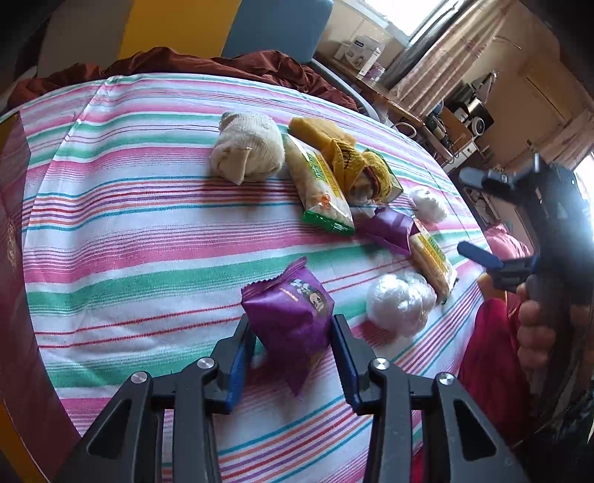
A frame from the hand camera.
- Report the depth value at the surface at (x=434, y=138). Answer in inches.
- 52.7 in
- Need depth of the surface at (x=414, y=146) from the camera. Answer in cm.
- 55.9 cm
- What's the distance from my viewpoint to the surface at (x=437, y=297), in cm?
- 22.2 cm
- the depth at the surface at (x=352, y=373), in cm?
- 7.4 cm
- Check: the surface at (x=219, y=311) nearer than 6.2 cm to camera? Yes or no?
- no
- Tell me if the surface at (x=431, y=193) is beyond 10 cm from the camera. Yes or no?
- yes
